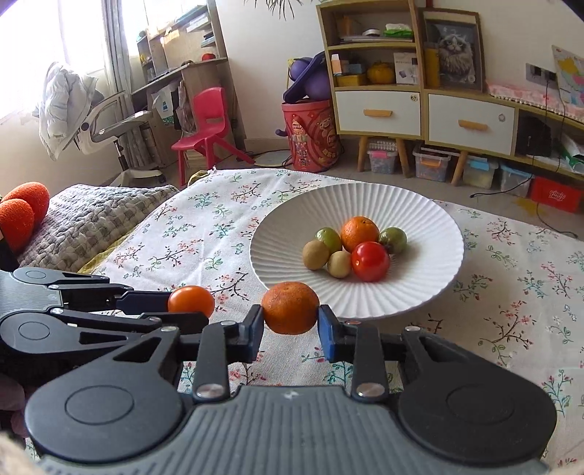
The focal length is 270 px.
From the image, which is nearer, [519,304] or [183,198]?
[519,304]

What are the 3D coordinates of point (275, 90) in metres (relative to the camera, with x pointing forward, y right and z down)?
(1.422, -0.090, -0.941)

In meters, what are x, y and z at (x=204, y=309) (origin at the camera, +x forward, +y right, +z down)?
(0.192, -0.064, 0.045)

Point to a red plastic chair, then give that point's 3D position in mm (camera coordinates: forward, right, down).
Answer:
(206, 121), at (1446, -498, -760)

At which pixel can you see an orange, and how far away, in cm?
(360,234), 26.6 cm

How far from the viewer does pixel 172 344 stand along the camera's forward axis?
78 millimetres

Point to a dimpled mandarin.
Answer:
(290, 308)

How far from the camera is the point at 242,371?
20.6 centimetres

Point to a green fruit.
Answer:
[329,238]

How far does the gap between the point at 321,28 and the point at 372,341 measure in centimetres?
121.7

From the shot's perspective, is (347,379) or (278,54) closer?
(347,379)

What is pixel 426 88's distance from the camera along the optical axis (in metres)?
0.828

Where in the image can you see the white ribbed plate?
[365, 205]

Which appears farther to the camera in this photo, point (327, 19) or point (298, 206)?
point (327, 19)

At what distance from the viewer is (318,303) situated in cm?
14.0

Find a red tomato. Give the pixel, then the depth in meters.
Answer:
(369, 261), 0.239 meters

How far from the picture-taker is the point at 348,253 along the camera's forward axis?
0.260 metres

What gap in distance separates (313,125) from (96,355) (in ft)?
4.159

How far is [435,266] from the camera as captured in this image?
21.9cm

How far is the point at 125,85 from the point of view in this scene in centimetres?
154.2

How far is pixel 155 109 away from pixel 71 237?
1.809 metres

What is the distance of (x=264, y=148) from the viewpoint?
1.712 m

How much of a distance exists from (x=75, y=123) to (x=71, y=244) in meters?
1.354
